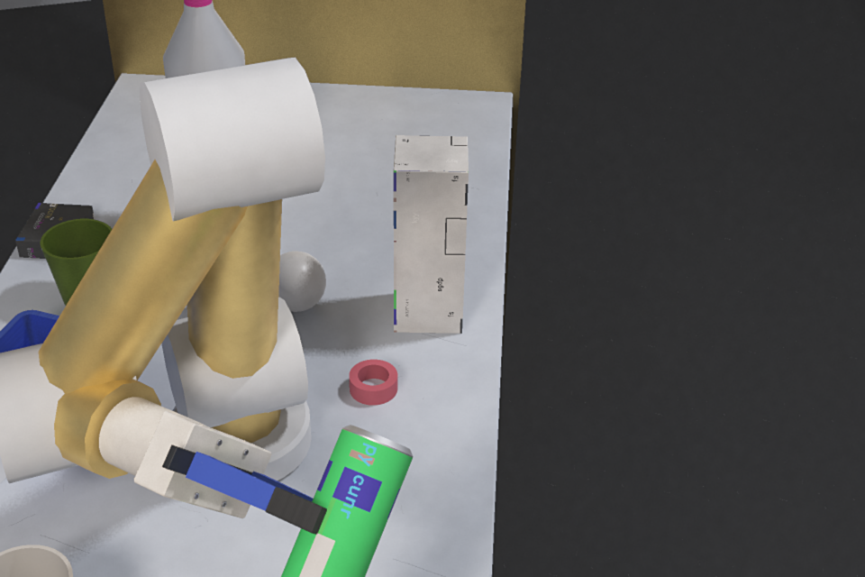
nearer item, the spot at pixel (660, 486) vs the box at (430, 233) ... the box at (430, 233)
depth of the ball at (301, 280) ... 130 cm
the spot at pixel (817, 324) range from camera ... 252 cm
the ball at (301, 280) ↔ the box at (430, 233) distance ... 16 cm
farther from viewpoint the spot at pixel (792, 406) vs the spot at pixel (178, 563) ... the spot at pixel (792, 406)
